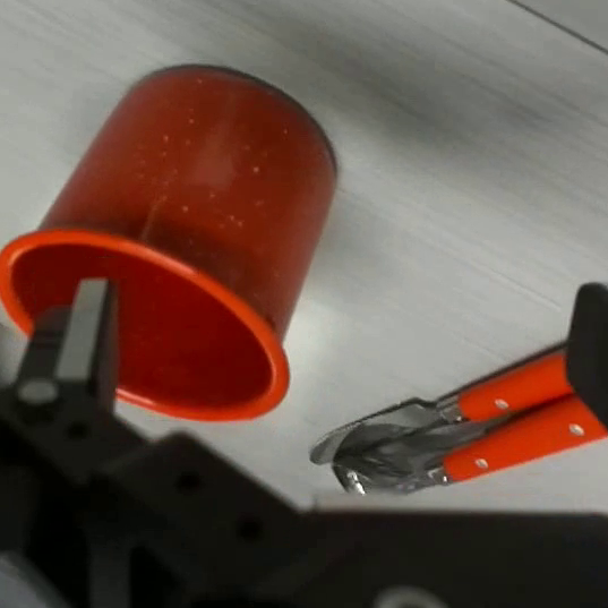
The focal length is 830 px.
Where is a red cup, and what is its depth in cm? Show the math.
Location: (188, 211)
Opposite edges: (80, 161), (294, 308)
Span in the image = sqrt((294 - 80)^2 + (308 - 161)^2) = 260 px
True span ≈ 7.4 cm
Distance from the camera = focal length * true span / span in the image = 830 * 7.4 / 260 = 23.6 cm
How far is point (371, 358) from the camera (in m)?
0.346
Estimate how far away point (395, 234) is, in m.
0.285
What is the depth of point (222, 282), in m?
0.207
